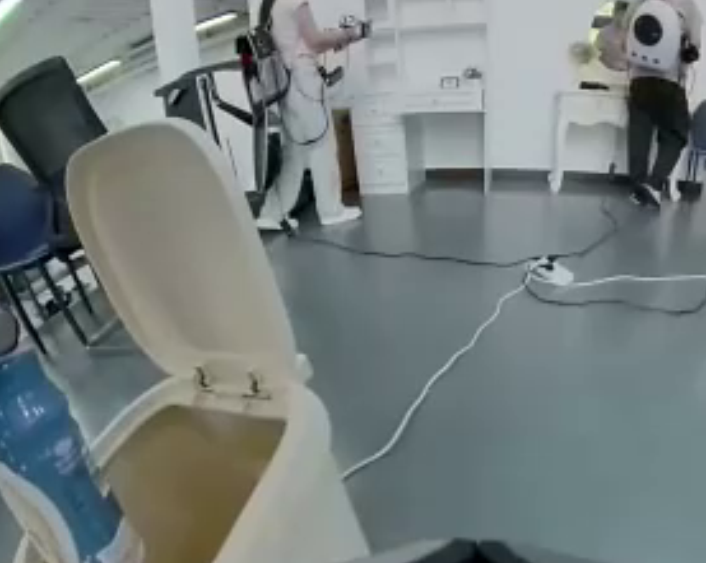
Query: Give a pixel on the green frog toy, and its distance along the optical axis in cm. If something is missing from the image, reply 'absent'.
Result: absent
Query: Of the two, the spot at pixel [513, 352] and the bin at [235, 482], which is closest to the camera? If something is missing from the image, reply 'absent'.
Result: That's the bin at [235, 482].
